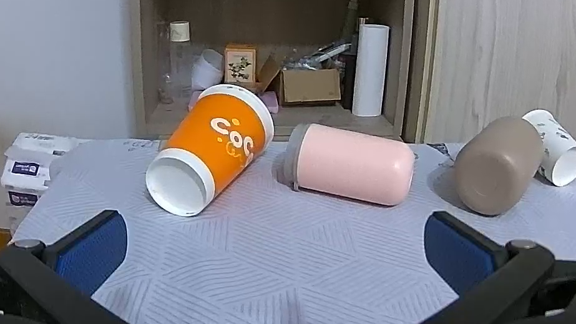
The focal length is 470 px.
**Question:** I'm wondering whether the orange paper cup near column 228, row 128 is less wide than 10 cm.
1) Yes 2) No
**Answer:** 1

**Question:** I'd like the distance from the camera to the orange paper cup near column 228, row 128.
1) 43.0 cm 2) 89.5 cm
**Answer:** 1

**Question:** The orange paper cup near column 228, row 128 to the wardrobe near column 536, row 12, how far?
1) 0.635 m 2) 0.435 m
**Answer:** 1

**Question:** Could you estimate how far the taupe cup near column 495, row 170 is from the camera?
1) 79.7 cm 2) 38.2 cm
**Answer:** 2

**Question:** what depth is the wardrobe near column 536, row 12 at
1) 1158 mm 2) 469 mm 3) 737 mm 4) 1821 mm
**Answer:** 3

